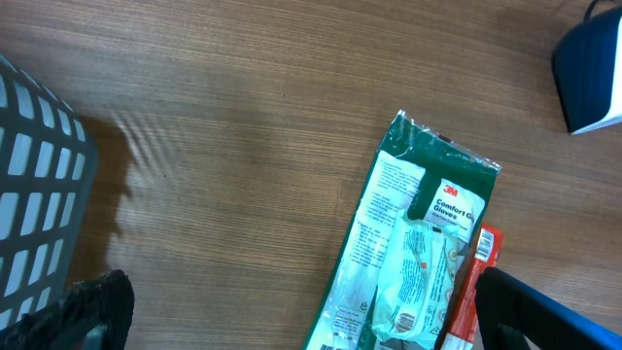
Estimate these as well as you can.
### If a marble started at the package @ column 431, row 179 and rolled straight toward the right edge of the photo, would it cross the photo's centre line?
no

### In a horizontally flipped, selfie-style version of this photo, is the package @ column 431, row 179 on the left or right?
left

